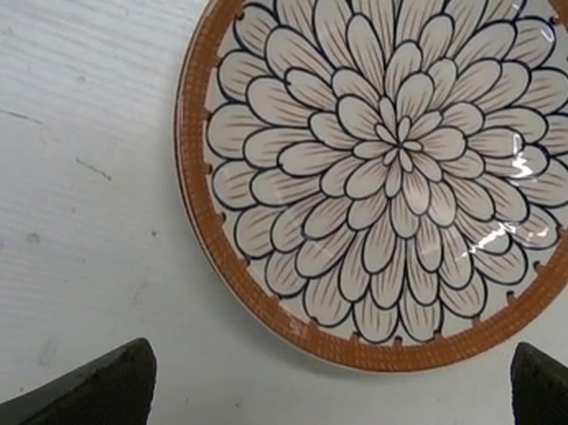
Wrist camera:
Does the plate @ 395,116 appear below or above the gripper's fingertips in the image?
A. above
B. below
A
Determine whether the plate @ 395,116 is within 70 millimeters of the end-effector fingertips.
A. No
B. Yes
A
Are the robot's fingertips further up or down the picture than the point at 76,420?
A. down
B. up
B
